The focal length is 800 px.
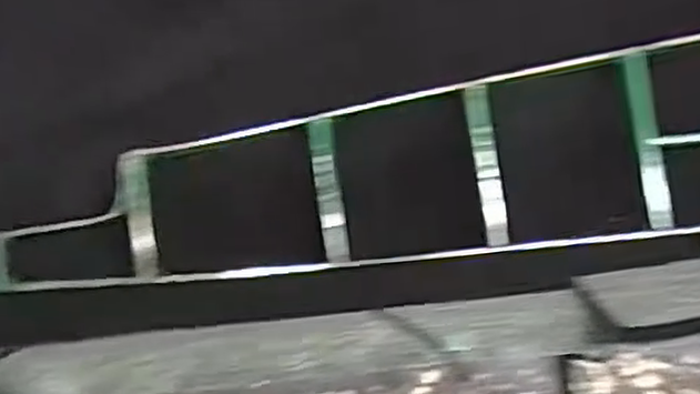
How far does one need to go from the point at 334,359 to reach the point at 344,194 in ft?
0.315

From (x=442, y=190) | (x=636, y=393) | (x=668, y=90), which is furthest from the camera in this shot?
(x=668, y=90)

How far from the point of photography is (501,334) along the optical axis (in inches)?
17.12

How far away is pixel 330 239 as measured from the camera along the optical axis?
399 mm

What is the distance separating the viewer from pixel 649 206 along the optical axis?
40.2 cm

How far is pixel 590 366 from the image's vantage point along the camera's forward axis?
1.469ft

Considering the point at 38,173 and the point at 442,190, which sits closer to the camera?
the point at 442,190

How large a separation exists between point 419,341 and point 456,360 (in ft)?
0.076

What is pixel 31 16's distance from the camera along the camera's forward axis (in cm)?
43.9

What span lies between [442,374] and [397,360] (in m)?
0.035

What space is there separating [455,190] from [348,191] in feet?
0.174

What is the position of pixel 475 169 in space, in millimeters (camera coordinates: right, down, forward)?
(62, -14, 399)

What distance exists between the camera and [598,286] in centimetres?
42.8

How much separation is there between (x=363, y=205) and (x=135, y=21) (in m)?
0.172

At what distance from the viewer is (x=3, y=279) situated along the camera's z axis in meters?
0.398

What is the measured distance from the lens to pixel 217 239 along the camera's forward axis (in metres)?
0.406

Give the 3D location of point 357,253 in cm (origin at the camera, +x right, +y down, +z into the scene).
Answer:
(0.4, 2.8, 40.0)

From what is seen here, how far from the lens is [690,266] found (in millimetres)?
418

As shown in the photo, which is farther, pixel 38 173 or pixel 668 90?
pixel 668 90

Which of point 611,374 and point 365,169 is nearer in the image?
point 365,169

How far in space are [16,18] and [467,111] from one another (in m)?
0.248

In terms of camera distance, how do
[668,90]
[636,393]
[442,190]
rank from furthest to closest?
1. [668,90]
2. [636,393]
3. [442,190]

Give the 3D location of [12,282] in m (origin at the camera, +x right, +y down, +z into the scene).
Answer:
(-0.166, 0.042, 0.399)
